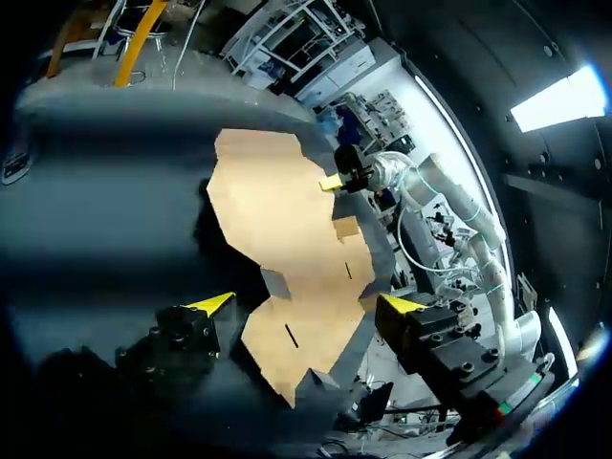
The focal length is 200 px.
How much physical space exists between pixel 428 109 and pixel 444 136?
748mm

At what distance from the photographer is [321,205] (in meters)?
0.37

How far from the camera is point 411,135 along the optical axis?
157.59 inches

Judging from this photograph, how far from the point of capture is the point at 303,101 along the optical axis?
3622 mm

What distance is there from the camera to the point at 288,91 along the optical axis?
336.0 cm

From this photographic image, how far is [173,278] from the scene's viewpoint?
0.18 meters

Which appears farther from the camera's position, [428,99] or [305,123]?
[428,99]

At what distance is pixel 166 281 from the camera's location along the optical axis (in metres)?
0.17

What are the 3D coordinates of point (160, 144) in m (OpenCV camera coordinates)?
(-0.218, -0.118, 0.223)

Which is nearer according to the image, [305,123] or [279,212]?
[279,212]

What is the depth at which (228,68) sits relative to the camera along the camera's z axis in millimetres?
2159

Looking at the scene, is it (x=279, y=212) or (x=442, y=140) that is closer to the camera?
(x=279, y=212)

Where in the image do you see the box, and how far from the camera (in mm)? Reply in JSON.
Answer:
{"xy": [276, 220], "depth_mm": 297}

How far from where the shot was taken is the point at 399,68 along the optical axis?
141.11 inches

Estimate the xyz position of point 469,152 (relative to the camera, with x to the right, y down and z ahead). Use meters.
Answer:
(3.646, -1.615, 3.233)

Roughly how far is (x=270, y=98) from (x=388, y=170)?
2957 millimetres

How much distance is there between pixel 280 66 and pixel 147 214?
3.41 meters

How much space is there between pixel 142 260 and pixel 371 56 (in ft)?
15.67
